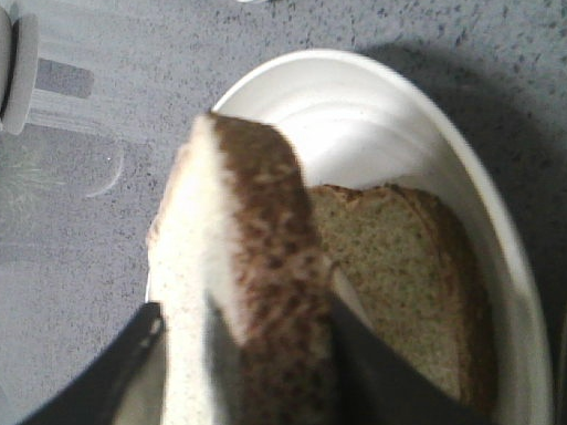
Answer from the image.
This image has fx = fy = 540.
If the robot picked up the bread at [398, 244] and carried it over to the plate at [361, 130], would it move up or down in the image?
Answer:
up
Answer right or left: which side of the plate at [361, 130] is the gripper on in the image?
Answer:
left
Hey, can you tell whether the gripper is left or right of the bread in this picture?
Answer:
left
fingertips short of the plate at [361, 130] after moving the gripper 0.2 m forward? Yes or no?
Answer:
no
